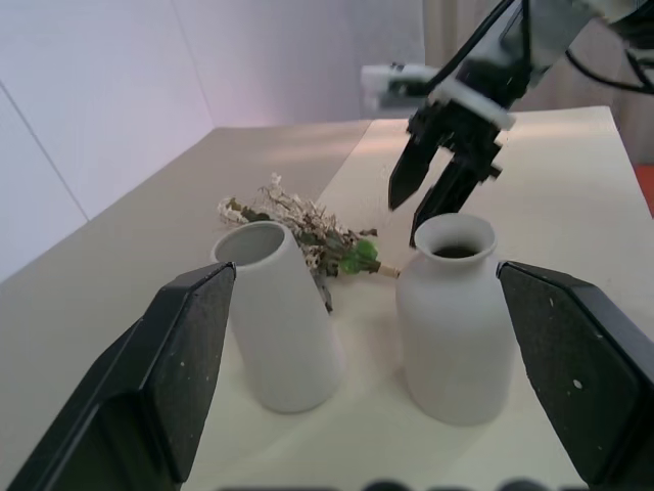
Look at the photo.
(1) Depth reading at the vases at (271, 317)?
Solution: 10.0 inches
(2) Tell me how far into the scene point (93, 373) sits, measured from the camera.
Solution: 2.4 inches
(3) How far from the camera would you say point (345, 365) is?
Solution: 13.1 inches
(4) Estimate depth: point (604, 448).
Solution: 2.6 inches
